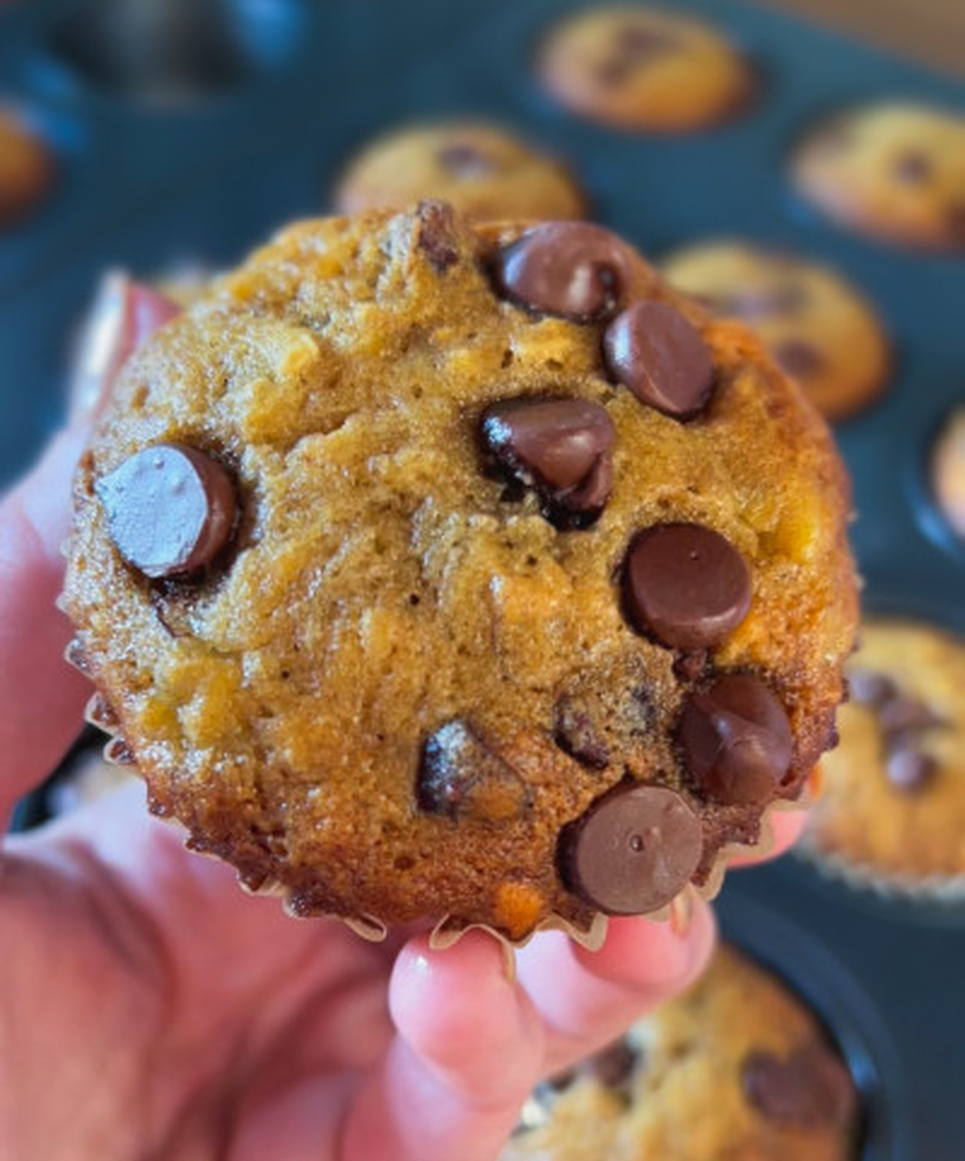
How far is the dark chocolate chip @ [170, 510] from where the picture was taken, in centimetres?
18 centimetres.

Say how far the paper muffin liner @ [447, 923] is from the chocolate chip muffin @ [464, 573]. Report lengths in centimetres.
3 centimetres.

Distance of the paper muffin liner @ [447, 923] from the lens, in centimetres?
19 centimetres.

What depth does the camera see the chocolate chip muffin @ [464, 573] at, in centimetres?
18 centimetres.

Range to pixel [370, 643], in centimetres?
18 centimetres.

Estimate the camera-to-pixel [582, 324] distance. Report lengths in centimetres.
20 centimetres.

